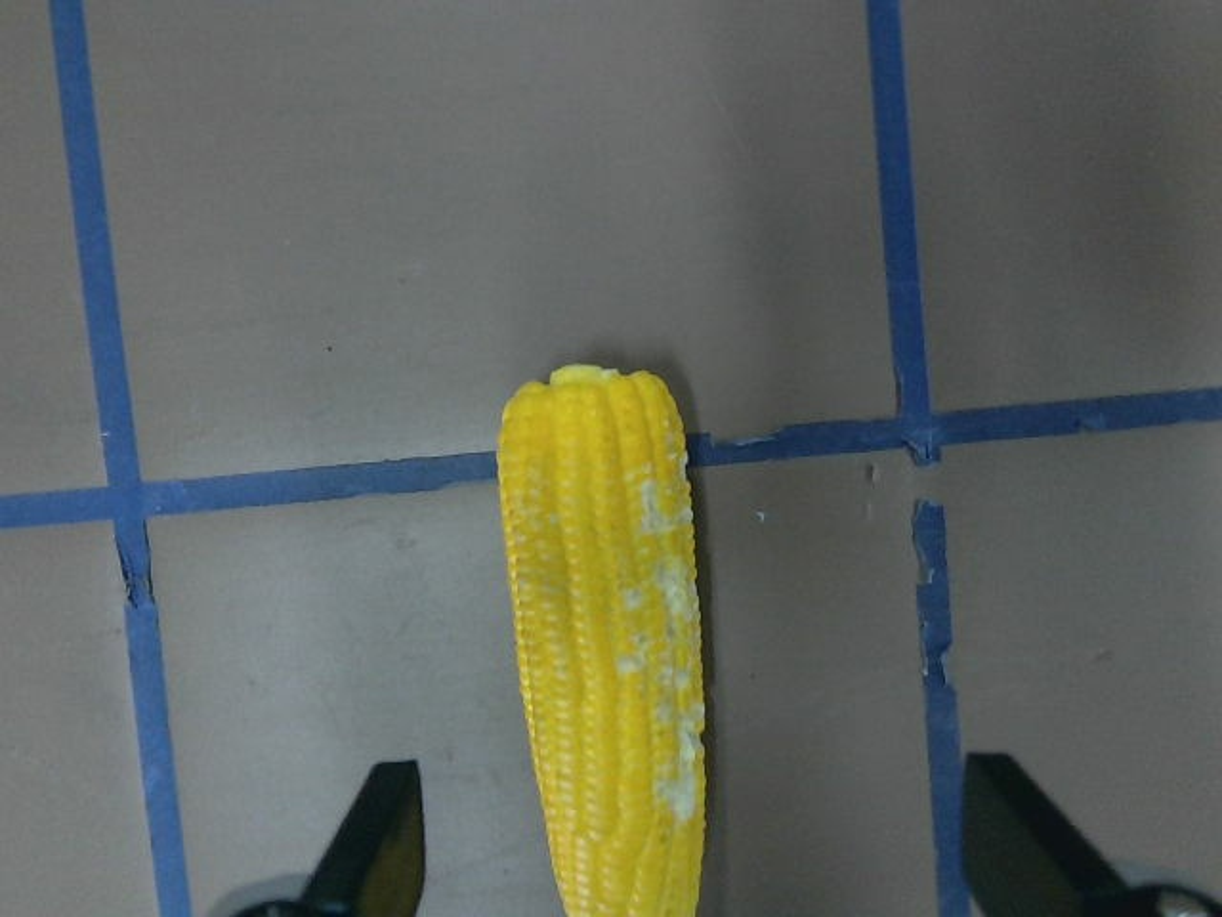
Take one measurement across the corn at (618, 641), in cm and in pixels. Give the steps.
Physical size ≈ 4.8 cm
Edges: (518, 649), (699, 635)
Size in pixels = sqrt((699 - 518)^2 + (649 - 635)^2) = 182 px
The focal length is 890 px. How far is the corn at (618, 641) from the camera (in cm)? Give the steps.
Distance = focal length * physical size / size in pixels = 890 * 4.8 / 182 = 23.5 cm
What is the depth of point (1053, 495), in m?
0.267
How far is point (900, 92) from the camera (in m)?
0.260
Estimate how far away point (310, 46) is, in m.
0.259
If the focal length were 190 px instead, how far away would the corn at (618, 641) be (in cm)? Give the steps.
Distance = focal length * physical size / size in pixels = 190 * 4.8 / 182 = 5.0 cm
